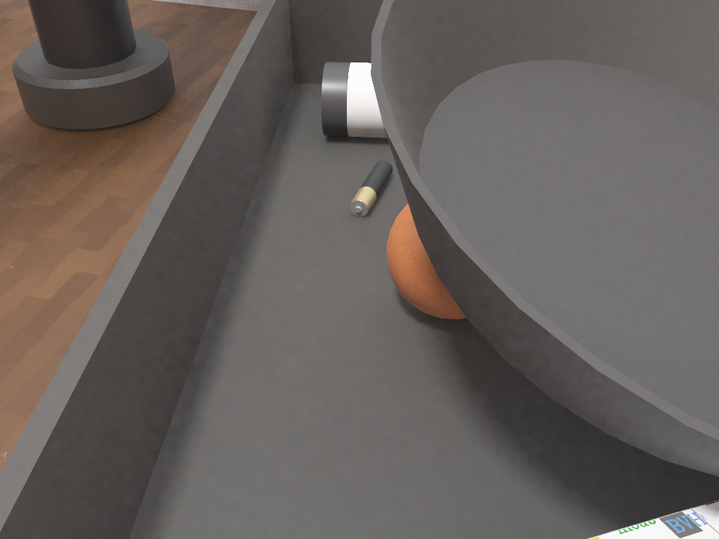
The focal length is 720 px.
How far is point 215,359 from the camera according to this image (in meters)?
0.301

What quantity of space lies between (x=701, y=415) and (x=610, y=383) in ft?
0.223

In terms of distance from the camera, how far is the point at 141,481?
0.247 m

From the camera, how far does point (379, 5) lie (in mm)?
475

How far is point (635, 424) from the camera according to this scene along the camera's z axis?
0.569 feet

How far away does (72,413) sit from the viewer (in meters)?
0.192

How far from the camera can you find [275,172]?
41.8 cm

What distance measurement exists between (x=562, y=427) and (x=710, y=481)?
0.052 metres

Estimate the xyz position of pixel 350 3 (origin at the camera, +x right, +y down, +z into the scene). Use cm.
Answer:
(-0.6, -17.5, 47.5)

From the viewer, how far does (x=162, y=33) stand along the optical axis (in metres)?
0.597

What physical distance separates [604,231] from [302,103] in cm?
28.8

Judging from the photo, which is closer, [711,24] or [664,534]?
[664,534]

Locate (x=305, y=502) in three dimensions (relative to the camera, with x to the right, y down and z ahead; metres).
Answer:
(-0.019, 0.080, 0.247)

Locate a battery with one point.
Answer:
(371,188)

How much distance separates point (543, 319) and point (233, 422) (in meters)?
0.152

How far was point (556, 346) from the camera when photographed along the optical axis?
0.531 ft

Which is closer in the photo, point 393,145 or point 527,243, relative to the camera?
point 393,145

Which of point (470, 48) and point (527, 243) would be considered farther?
point (470, 48)
